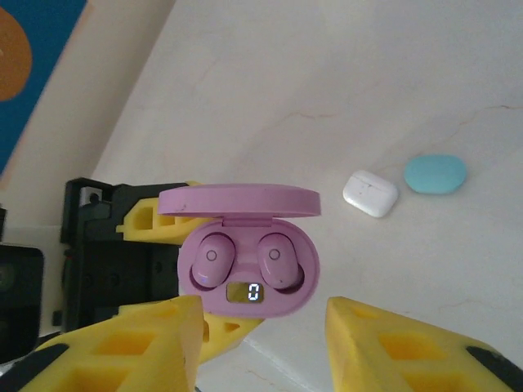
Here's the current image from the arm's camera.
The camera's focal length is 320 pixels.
A gripper closing on the seated earbud seen at (216, 252) needs an opening of about 14 millimetres.
As the crow flies, the lid seen at (237, 200) to the seated earbud seen at (216, 252) is 35 millimetres.
Measured end to end, the seated earbud seen at (216, 252) is approximately 21 millimetres.
